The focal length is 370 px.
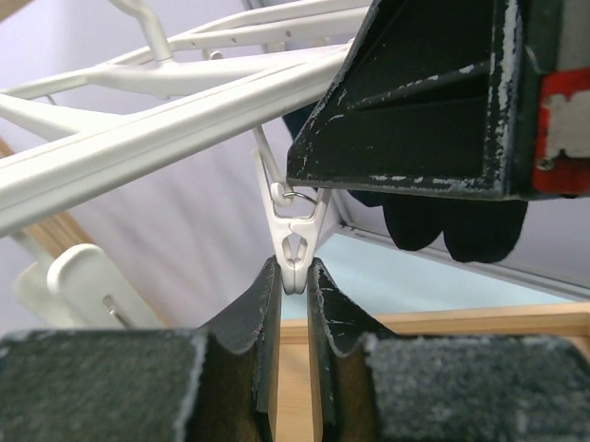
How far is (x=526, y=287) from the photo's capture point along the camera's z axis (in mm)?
562

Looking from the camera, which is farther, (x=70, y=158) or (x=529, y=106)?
(x=70, y=158)

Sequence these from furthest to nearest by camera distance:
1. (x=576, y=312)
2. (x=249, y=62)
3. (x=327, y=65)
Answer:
(x=576, y=312), (x=249, y=62), (x=327, y=65)

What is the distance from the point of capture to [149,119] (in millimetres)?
107

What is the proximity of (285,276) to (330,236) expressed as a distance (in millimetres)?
726

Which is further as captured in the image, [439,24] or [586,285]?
[586,285]

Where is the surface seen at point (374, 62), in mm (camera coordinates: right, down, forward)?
(21, -42, 98)

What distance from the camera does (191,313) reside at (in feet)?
2.24

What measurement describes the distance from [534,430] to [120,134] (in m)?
0.11

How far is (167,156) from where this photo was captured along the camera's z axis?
10.7 centimetres

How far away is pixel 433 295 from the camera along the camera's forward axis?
60.4 centimetres

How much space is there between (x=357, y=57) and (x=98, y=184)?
7.9 cm

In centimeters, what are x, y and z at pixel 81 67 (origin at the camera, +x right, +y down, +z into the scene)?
(-28.7, -20.7, 49.8)

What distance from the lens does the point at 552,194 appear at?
0.06 meters

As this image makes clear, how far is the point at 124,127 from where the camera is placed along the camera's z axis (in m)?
0.10

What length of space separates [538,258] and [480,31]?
60.8cm

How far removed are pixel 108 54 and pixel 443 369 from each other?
608 millimetres

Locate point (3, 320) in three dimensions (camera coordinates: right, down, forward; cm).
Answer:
(-39.0, 13.4, 49.6)

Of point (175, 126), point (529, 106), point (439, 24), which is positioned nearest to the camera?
point (529, 106)

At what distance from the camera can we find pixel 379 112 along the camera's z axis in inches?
3.80

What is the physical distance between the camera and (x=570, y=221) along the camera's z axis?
49.7 cm

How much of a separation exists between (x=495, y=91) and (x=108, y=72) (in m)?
0.31
